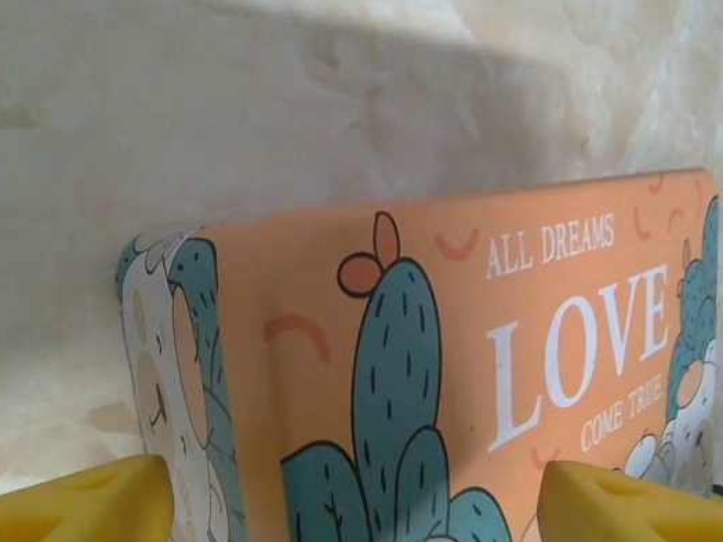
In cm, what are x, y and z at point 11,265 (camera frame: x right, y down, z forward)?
(-7.4, -0.1, 11.3)

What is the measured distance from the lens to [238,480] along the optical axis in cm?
7.3

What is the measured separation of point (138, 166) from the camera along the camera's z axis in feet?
0.423

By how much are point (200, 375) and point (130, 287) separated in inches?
1.84

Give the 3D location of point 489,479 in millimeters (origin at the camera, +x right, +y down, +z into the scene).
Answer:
(24, 40, 103)

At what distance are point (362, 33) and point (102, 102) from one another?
0.084 meters

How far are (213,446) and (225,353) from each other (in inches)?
0.70

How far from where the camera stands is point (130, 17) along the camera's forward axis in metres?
0.126

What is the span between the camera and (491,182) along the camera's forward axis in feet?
0.717

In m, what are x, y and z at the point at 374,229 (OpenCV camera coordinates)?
(0.002, -0.006, 0.082)

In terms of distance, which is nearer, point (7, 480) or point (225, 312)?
point (225, 312)

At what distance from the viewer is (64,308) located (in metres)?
0.120

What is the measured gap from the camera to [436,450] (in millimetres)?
92

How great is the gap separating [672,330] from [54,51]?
0.573ft

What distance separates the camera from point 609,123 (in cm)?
27.9

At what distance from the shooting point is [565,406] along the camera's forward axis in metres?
0.120

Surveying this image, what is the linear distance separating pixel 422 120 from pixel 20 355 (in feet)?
0.463

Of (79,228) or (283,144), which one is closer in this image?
(79,228)

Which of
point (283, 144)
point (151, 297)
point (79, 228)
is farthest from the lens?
point (283, 144)

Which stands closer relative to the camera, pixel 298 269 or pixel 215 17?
pixel 298 269

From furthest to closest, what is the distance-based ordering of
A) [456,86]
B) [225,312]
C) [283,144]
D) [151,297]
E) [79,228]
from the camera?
[456,86]
[283,144]
[79,228]
[151,297]
[225,312]

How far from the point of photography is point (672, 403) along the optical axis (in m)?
0.161
